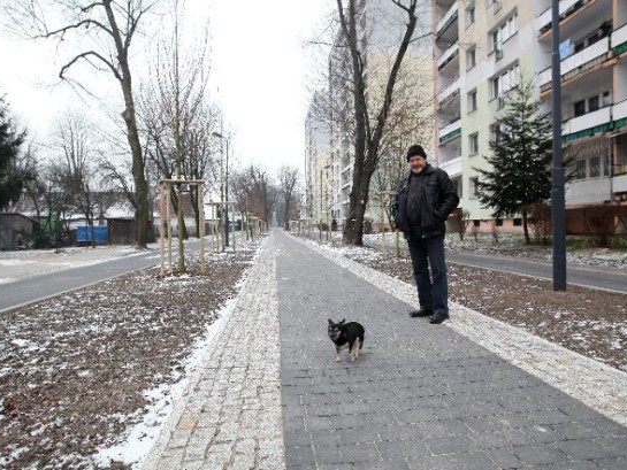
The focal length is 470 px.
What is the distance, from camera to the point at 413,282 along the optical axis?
387 inches

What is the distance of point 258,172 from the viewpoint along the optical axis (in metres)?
77.2

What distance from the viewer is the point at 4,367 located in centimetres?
451

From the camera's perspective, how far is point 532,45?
25.2 metres

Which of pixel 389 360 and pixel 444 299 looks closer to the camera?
pixel 389 360

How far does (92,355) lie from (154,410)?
1840 millimetres

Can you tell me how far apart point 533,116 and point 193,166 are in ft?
63.4

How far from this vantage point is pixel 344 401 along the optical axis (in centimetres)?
340

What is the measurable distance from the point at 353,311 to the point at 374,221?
51.6 metres

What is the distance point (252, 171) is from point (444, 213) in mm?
68788

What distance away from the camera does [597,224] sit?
1613cm

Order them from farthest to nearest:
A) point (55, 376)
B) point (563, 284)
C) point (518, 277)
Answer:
point (518, 277), point (563, 284), point (55, 376)

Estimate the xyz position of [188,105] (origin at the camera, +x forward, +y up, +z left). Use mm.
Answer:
(13525, 3700, 3566)

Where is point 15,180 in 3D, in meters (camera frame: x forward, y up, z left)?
(26.92, 3.05, 16.81)

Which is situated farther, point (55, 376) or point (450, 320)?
point (450, 320)

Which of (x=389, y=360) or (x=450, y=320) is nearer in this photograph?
(x=389, y=360)

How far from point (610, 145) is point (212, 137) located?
22.2 metres

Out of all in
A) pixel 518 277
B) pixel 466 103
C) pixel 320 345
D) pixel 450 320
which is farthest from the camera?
pixel 466 103

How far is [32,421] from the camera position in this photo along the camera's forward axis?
321 centimetres

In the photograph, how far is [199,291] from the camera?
914 cm

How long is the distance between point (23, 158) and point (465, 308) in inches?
2236

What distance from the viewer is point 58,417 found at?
3.25 m

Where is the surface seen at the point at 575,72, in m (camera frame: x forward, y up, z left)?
(21.83, 7.52, -12.17)
